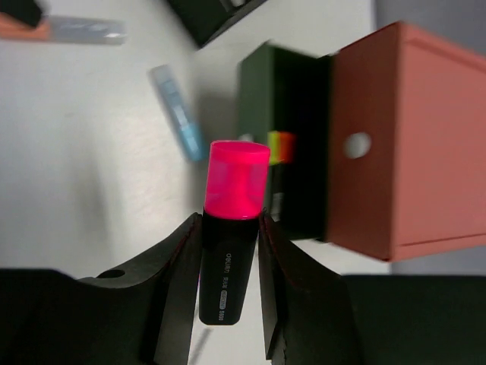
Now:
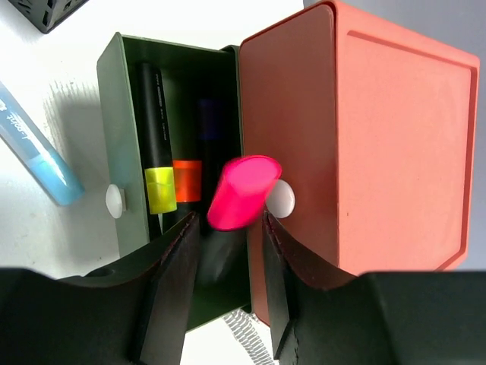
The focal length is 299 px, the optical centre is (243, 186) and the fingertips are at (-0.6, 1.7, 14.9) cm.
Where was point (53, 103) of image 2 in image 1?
[198, 93]
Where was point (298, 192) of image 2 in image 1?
[373, 137]
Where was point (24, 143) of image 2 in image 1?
[180, 116]
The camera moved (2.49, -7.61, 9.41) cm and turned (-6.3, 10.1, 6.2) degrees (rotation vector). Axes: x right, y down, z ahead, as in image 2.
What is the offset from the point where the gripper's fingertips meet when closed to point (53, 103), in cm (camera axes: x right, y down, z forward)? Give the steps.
Same point in image 1: (198, 93)
Lens distortion: small
Corrected for the turn = (198, 93) rotated by (6.3, -10.1, -6.2) degrees = (126, 59)
Shift in x = 126 - 53 = 73 px
Pixels from centre = 126 - 243 = -117 px
Depth = (focal length · move right - pixels from centre · move ahead) / shift = (299 · 2.49 - (-117) · 9.41) / 73 = (744.51 - (-1100.97)) / 73 = 1845.48 / 73 = 25.3 cm
Right of the camera ≈ -16.4 cm
Down from the camera ≈ -7.1 cm
Offset = (right, down, depth) - fingertips = (-16.4, -7.1, 25.3) - (-0.6, 1.7, 14.9) = (-15.8, -8.8, 10.4) cm
Between the fingers? no
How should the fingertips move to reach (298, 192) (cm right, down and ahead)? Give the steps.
Same point in image 1: (373, 137)
Lens distortion: small
Corrected for the turn = (373, 137) rotated by (6.3, -10.1, -6.2) degrees = (309, 96)
Shift in y = 96 - 192 = -96 px
Pixels from centre = 96 - 186 = -90 px
Depth = (focal length · move down - pixels from centre · move ahead) / shift = (299 · (-7.61) - (-90) · 9.41) / (-96) = (-2275.39 - (-846.9)) / (-96) = -1428.49 / (-96) = 14.9 cm
Right of the camera = (x - centre x) · depth / focal length = (298 - 243) · 14.9 / 299 = 2.7 cm
Down from the camera = (y - centre y) · depth / focal length = (192 - 186) · 14.9 / 299 = 0.3 cm
Offset = (right, down, depth) - fingertips = (2.7, 0.3, 14.9) - (-0.6, 1.7, 14.9) = (3.3, -1.4, 0.0) cm
Between the fingers? maybe
